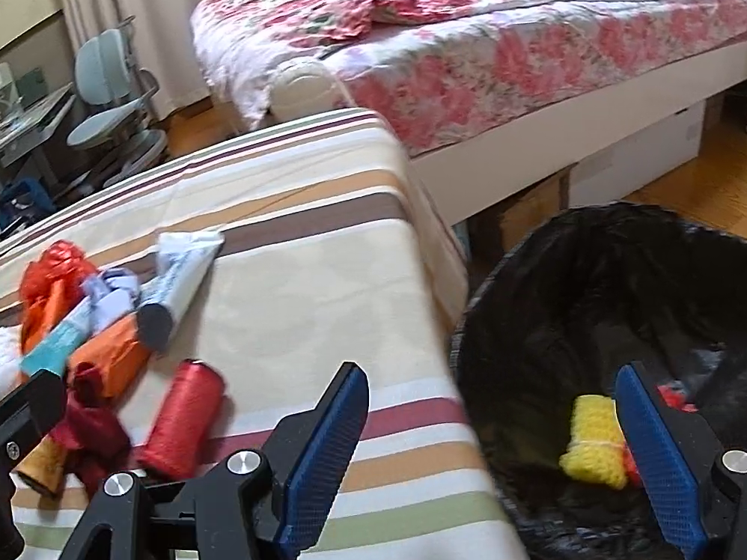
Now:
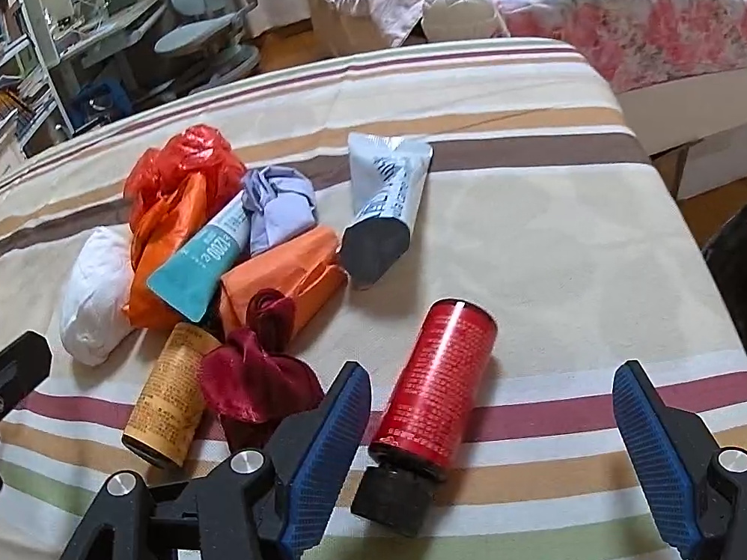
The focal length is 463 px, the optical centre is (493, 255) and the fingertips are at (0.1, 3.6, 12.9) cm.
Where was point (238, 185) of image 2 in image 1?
[85, 287]
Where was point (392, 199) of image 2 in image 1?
[161, 288]
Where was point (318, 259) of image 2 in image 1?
[125, 338]
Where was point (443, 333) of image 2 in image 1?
[181, 386]
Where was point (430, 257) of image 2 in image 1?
[204, 328]
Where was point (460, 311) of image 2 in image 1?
[194, 370]
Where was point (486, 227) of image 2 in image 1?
[246, 299]
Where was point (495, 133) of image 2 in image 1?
[275, 213]
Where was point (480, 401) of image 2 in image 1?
[216, 434]
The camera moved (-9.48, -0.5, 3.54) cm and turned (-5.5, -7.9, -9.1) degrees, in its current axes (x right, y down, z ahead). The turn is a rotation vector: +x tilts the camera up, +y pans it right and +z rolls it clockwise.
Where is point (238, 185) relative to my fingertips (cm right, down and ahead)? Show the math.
Match in image 1: (85, 287)
Lens distortion: too large to triangulate
Depth by eye ≈ 20.4 cm
Right of the camera ≈ -12.7 cm
Down from the camera ≈ -3.5 cm
From the fingertips = (right, down, depth) - fingertips = (-12.7, -3.5, 20.4) - (0.1, 3.6, 12.9) = (-12.8, -7.1, 7.5) cm
Between the fingers? no
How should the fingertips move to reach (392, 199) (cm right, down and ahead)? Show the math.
Match in image 1: (161, 288)
Lens distortion: too large to triangulate
Depth by eye ≈ 16.1 cm
Right of the camera = (x - centre x) * depth / focal length = (392 - 493) * 16.1 / 463 = -3.5 cm
Down from the camera = (y - centre y) * depth / focal length = (199 - 255) * 16.1 / 463 = -1.9 cm
From the fingertips = (right, down, depth) - fingertips = (-3.5, -1.9, 16.1) - (0.1, 3.6, 12.9) = (-3.6, -5.5, 3.2) cm
Between the fingers? no
